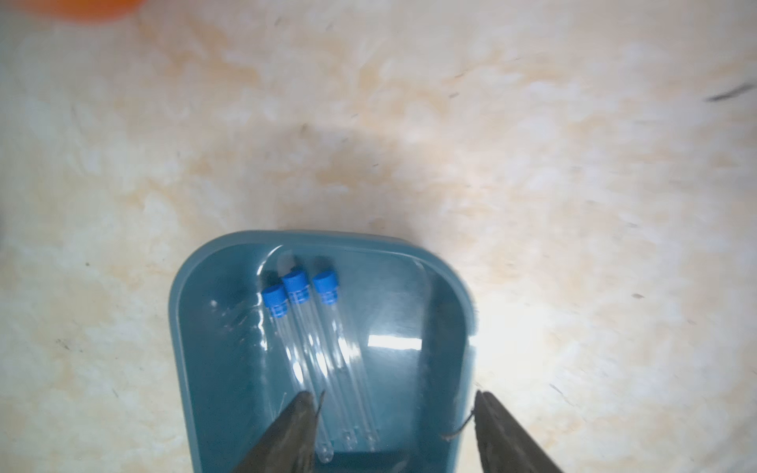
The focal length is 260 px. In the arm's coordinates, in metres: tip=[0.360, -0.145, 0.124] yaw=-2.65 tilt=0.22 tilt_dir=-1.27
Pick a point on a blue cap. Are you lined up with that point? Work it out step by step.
Blue cap: pixel (274, 294)
Spot straight below the gripper: (381, 285)
Error right in the image: about -0.076 m
Error up in the image: about -0.002 m
Image right, in the arm's axes = (cos(yaw), sin(yaw)) = (cos(-2.65), sin(-2.65)) = (-0.882, -0.472)
Image up, in the arm's axes = (-sin(yaw), cos(yaw)) = (0.472, -0.882)
Move = error right * image right + error up * image up = -0.076 * (-0.882, -0.472) + (-0.002) * (0.472, -0.882) = (0.066, 0.038) m
New position = tip + move = (0.360, -0.145) + (0.066, 0.038) = (0.426, -0.107) m
Length of the move = sqrt(0.066^2 + 0.038^2) = 0.076 m
Lined up (within 0.02 m)? 0.076 >= 0.02, so no
